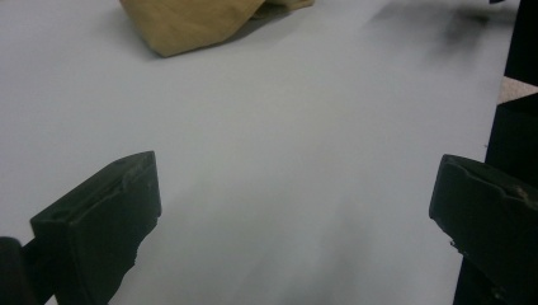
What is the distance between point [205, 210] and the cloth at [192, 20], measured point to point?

Somewhere around 18.0 cm.

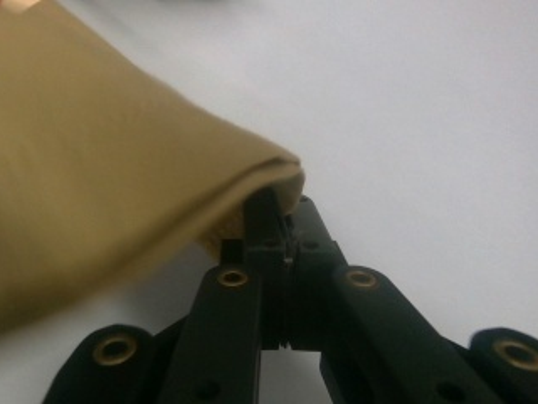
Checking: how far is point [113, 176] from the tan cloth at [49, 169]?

I'd say 2.2 cm.

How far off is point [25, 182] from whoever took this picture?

11.4 cm from the camera.

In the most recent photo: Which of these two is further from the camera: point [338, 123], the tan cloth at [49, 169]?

Farther: point [338, 123]

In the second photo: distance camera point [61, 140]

It's about 12.8 cm away.

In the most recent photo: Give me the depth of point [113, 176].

I'd estimate 12.5 cm.

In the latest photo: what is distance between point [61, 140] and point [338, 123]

Best guess: 11.3 cm.

